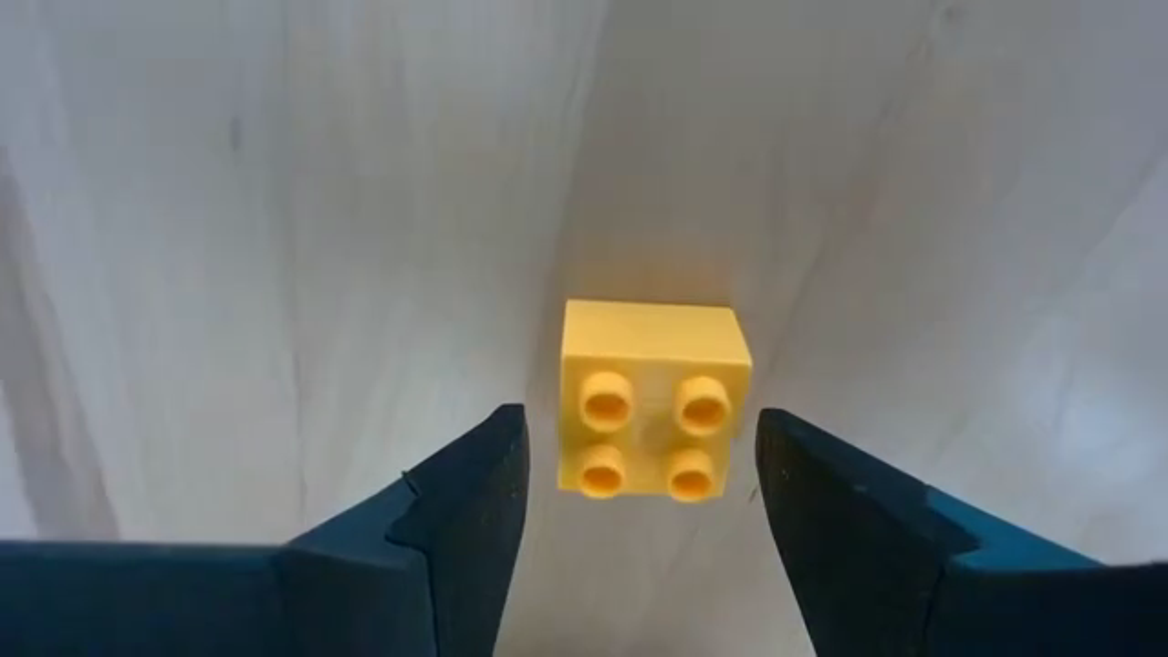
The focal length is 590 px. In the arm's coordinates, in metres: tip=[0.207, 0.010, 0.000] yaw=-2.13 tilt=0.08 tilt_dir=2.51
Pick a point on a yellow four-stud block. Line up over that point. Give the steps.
Yellow four-stud block: at (652, 424)
Spot straight below the gripper: (643, 438)
Gap right in the picture ≈ 0.001 m
Gap up in the picture ≈ 0.006 m
Picture right, in the arm's axes = (cos(yaw), sin(yaw)) = (cos(-2.13), sin(-2.13)) = (-0.531, -0.848)
Picture up, in the arm's axes = (-sin(yaw), cos(yaw)) = (0.848, -0.531)
Move = gap right * picture right + gap up * picture up = 0.001 * (-0.531, -0.848) + 0.006 * (0.848, -0.531) = (0.005, -0.004) m
New position = tip + move = (0.207, 0.010) + (0.005, -0.004) = (0.212, 0.006) m
Length of the move = sqrt(0.005^2 + (-0.004)^2) = 0.006 m
Already lined up (within 0.02 m)? 0.006 < 0.02, so yes
